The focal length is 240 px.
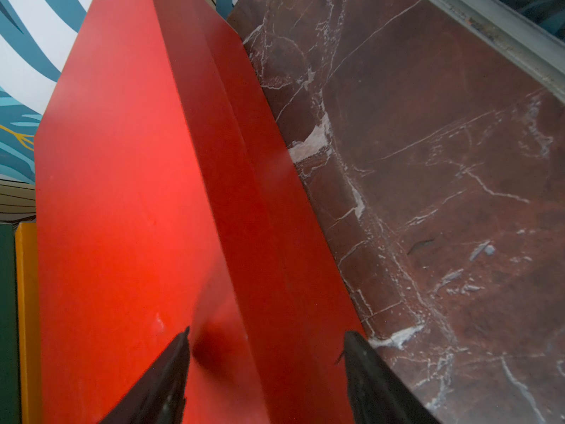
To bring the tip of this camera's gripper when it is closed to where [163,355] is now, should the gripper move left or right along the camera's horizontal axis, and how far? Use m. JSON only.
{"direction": "left", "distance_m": 0.034}

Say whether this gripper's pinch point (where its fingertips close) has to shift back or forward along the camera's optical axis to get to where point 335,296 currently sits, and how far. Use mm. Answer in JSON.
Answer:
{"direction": "forward", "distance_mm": 67}

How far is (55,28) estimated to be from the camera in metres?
0.226

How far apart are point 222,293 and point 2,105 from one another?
373 mm

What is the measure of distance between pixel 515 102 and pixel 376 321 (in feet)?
0.486

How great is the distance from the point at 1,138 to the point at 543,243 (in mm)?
524

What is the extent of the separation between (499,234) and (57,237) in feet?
1.057

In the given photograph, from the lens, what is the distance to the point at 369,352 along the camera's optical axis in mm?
83

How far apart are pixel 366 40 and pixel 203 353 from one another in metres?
0.223

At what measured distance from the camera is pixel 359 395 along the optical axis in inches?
3.40

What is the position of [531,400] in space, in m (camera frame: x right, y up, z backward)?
(0.129, -0.091, -0.135)

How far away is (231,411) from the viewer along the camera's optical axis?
0.272 ft

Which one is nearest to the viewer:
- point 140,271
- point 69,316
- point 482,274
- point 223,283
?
point 223,283

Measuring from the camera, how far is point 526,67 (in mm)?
143

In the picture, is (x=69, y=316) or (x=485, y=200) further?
(x=69, y=316)

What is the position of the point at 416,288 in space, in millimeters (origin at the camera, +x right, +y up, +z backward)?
(87, -47, -163)

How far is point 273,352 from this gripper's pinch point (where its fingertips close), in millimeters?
8

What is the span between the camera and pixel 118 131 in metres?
0.144

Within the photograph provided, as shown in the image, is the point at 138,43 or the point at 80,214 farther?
the point at 80,214

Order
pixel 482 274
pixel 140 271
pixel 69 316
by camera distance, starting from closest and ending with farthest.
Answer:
pixel 140 271, pixel 482 274, pixel 69 316

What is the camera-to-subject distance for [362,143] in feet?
0.611

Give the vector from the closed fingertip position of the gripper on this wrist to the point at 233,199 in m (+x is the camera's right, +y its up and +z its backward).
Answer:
(-0.017, 0.055, -0.014)

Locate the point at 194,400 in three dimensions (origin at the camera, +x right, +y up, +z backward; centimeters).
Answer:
(-3.5, -6.9, -9.3)

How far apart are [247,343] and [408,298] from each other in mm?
127

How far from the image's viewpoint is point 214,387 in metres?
0.088

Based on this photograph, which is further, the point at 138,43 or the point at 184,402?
the point at 138,43

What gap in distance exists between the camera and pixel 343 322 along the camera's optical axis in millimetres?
155
